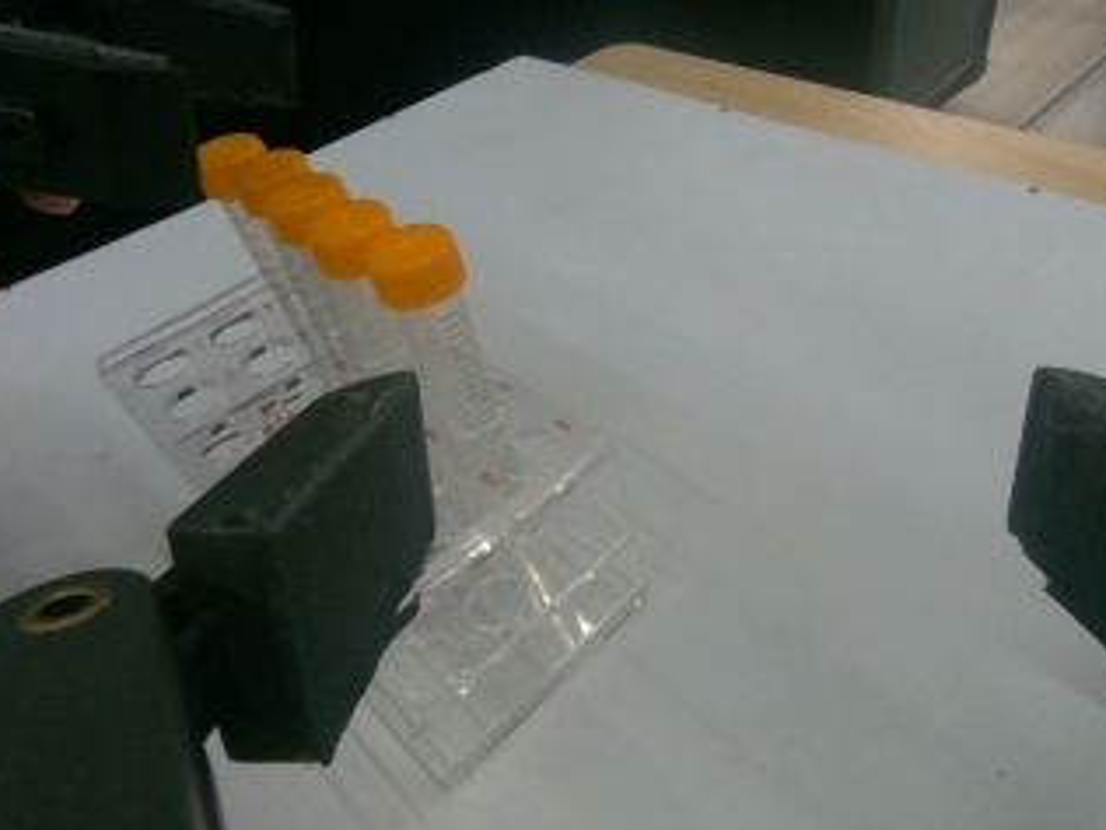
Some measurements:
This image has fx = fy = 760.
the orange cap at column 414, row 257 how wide Approx. 1.9 cm
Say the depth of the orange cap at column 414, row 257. Approx. 16.7 cm
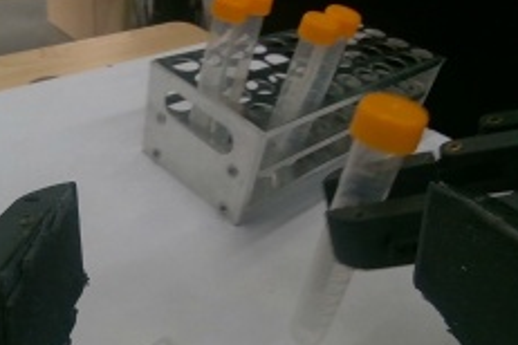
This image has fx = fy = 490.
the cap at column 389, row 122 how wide Approx. 1.9 cm
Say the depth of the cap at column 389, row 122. Approx. 14.1 cm
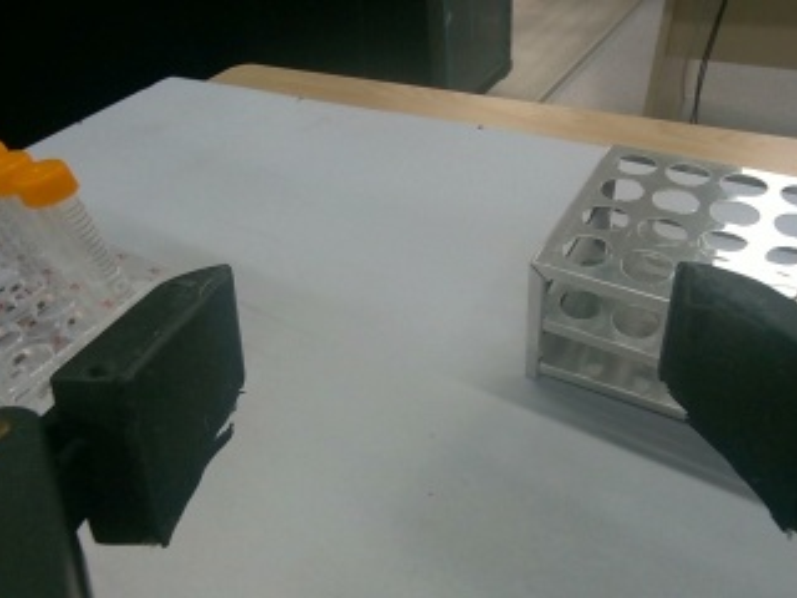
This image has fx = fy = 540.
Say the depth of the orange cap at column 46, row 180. Approx. 20.8 cm
